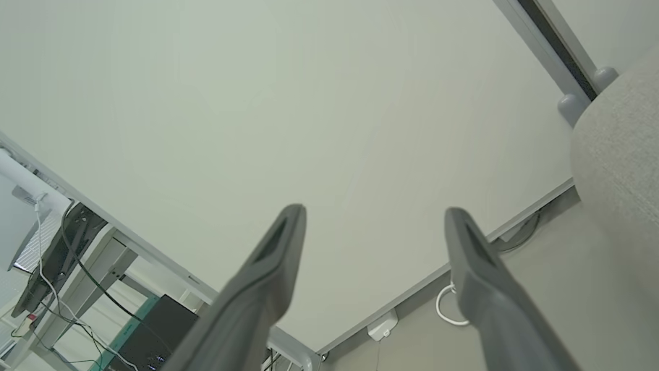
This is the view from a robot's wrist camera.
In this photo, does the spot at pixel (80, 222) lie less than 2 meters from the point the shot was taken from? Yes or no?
yes
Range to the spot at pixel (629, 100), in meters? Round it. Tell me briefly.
In camera coordinates, the spot at pixel (629, 100) has a depth of 0.32 meters.
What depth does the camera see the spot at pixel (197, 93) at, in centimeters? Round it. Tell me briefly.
From the viewpoint of this photo, the spot at pixel (197, 93) is 78 centimeters away.
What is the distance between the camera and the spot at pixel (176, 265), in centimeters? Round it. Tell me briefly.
The z-distance from the camera to the spot at pixel (176, 265) is 101 centimeters.
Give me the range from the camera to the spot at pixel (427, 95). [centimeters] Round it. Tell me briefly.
In this image, the depth of the spot at pixel (427, 95) is roughly 69 centimeters.
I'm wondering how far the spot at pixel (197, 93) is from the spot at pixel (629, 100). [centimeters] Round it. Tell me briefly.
From the spot at pixel (629, 100) to the spot at pixel (197, 93) it is 74 centimeters.
